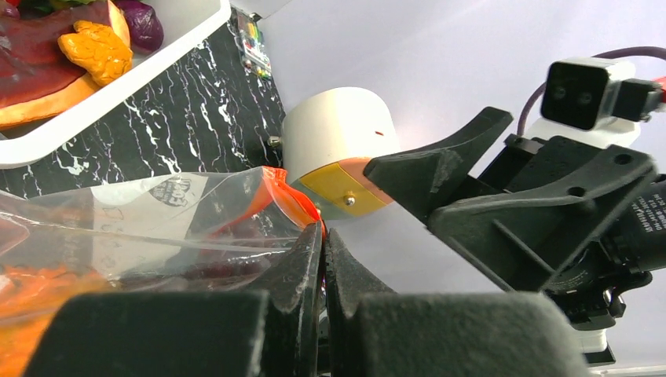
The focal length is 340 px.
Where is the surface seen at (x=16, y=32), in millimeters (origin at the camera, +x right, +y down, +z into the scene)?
(-252, -129, 273)

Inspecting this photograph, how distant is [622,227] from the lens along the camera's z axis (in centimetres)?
23.2

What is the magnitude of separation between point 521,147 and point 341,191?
0.423 m

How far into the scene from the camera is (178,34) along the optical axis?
0.491m

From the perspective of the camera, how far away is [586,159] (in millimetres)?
201

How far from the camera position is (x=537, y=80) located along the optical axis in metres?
0.669

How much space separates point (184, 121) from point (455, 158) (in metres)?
0.452

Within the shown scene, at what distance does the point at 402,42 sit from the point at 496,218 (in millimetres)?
705

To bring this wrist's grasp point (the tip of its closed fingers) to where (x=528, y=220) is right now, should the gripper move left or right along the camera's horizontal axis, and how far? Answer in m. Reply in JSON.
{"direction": "right", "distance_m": 0.110}

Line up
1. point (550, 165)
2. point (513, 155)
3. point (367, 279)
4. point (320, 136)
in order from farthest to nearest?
point (320, 136) → point (513, 155) → point (550, 165) → point (367, 279)

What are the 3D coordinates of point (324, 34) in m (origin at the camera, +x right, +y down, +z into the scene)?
(-0.005, -0.396, 0.854)

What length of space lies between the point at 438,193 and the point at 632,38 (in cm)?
65.1

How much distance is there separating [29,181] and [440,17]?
770 millimetres

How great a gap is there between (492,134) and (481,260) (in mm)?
106

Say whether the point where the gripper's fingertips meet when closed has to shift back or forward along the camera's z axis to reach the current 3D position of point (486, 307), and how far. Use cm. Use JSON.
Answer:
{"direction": "back", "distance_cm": 11.6}

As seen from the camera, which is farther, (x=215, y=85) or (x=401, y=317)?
(x=215, y=85)

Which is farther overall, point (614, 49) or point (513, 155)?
point (614, 49)

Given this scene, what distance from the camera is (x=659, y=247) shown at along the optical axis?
224 mm

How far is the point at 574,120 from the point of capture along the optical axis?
23.0 centimetres

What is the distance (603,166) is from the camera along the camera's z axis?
0.180 meters

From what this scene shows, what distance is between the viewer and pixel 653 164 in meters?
0.172

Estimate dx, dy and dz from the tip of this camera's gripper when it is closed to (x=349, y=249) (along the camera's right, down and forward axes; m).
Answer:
(0.061, 0.130, 0.729)

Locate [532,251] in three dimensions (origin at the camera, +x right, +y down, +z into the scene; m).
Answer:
(0.111, 0.032, 0.182)

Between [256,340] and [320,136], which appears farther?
[320,136]

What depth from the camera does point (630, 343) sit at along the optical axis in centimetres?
63.8

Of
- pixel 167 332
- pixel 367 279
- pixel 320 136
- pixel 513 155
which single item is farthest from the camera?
pixel 320 136

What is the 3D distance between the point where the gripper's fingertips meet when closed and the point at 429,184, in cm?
11.3
